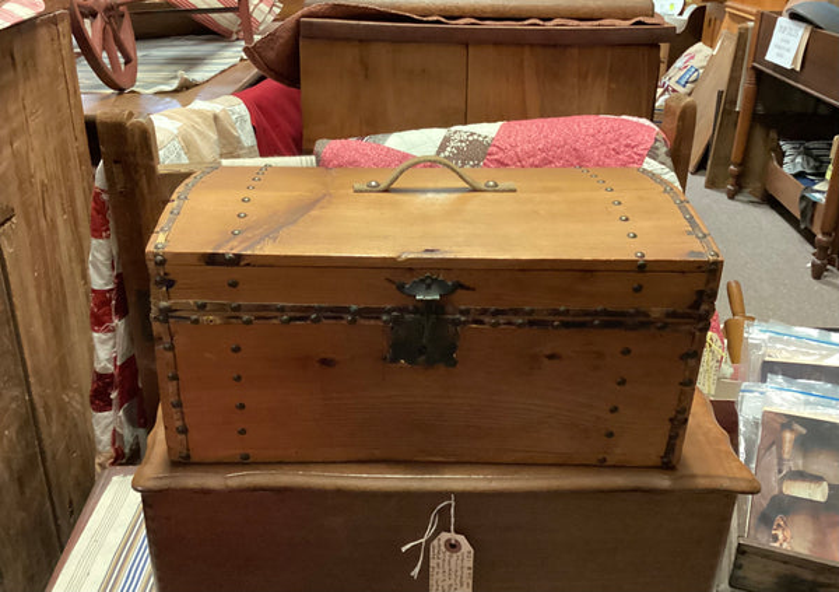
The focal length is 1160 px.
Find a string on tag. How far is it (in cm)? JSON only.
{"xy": [431, 533], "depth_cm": 124.4}
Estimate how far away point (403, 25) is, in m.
1.603
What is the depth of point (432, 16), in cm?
166.5
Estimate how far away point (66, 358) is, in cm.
162.4
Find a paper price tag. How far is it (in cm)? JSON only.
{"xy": [787, 44], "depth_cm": 260.8}
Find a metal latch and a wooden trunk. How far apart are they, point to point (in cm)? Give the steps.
Metal latch: at (425, 325), depth ~ 115.1 cm
Wooden trunk: at (411, 361), depth ~ 116.9 cm
Gap across the image ~ 4.0 cm
Depth gap = 116.9 - 115.1 = 1.8 cm
Total distance = sqrt(gap across the image**2 + depth gap**2) = sqrt(4.0**2 + 1.8**2) = 4.4 cm
